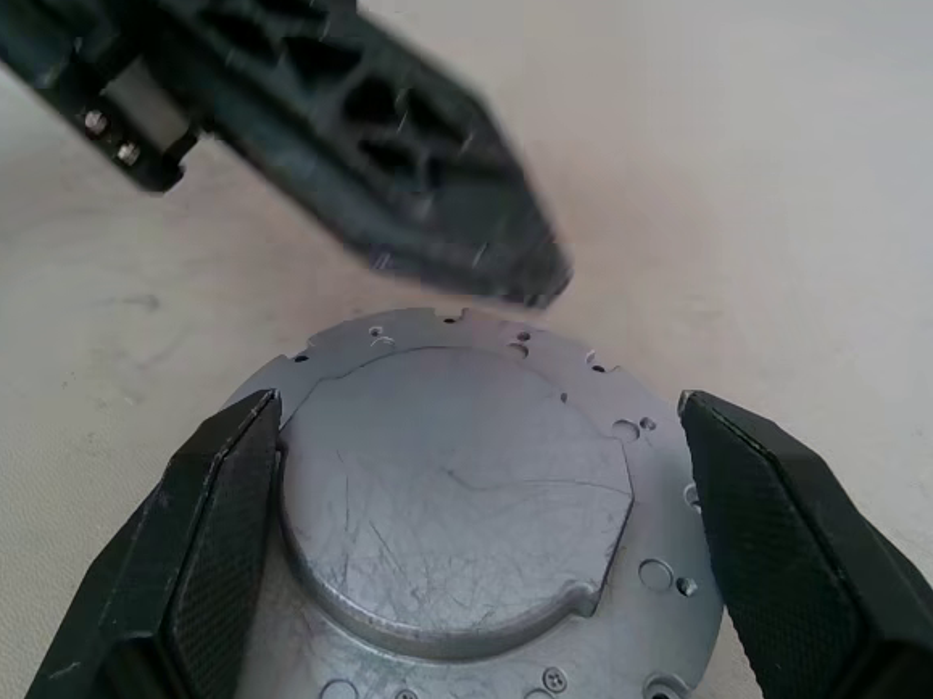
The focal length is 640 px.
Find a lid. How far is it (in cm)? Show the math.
Position in the image: (451, 490)
Edges: (281, 507), (700, 507)
Size in the image = 700 - 281 = 419 px
Physical size ≈ 6.2 cm
Distance from the camera = focal length * physical size / size in the image = 640 * 6.2 / 419 = 9.5 cm
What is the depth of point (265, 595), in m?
0.09
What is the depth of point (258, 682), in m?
0.08
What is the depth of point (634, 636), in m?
0.08
